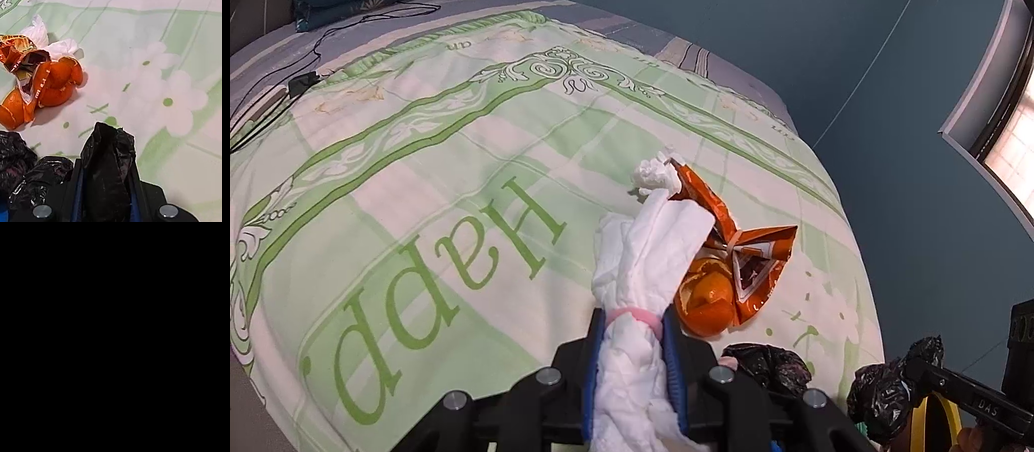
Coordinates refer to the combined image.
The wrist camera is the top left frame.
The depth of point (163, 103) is 22.3 cm.
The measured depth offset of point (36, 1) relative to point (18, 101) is 22.1 cm.
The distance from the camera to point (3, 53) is 27.4 cm.
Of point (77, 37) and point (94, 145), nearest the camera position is point (94, 145).
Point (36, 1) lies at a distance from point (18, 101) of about 33.2 cm.
